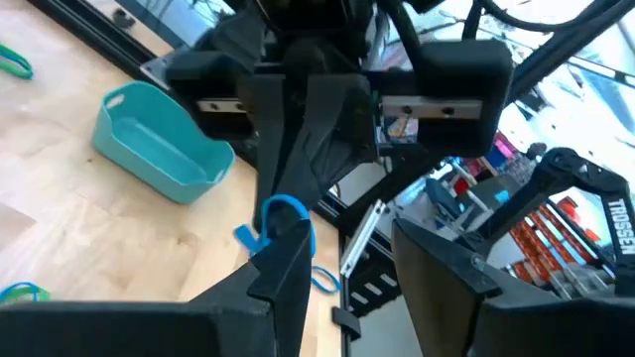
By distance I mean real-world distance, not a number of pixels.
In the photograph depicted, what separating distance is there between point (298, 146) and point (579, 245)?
3664 mm

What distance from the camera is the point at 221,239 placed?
1.354 feet

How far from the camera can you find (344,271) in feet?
1.833

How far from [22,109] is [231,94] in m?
0.293

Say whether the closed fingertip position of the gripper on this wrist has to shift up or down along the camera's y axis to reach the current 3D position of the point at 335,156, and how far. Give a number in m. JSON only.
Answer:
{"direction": "up", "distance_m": 0.032}

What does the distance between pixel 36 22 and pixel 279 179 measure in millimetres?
500

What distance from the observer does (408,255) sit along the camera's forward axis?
0.089 metres

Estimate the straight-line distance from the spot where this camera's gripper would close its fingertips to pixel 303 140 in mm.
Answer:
59

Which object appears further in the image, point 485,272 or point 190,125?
point 190,125

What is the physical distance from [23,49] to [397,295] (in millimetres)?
750

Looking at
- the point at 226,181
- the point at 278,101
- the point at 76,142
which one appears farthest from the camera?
the point at 226,181

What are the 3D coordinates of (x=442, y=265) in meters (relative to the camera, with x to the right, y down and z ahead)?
(0.027, 0.019, 0.072)

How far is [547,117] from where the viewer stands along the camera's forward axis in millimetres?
3640

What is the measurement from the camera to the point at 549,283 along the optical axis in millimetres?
2846

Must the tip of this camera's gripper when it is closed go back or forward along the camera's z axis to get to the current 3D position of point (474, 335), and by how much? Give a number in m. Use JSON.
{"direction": "back", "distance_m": 0.051}

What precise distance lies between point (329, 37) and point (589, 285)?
3408 mm

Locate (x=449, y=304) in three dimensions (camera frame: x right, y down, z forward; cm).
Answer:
(2.7, 2.6, 6.7)

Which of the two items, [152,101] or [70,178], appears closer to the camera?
[70,178]

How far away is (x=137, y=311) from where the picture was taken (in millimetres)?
35

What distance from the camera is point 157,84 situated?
19.38 inches

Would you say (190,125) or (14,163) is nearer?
(14,163)

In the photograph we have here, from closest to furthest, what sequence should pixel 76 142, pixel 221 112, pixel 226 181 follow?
pixel 221 112, pixel 76 142, pixel 226 181

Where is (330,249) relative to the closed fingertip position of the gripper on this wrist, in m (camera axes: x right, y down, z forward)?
(0.009, 0.103, 0.471)

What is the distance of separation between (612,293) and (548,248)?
0.644 meters

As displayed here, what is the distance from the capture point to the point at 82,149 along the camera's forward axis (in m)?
0.354

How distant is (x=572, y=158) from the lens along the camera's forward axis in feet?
2.120

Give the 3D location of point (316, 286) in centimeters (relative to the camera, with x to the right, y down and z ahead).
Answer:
(-0.6, 15.8, 48.6)
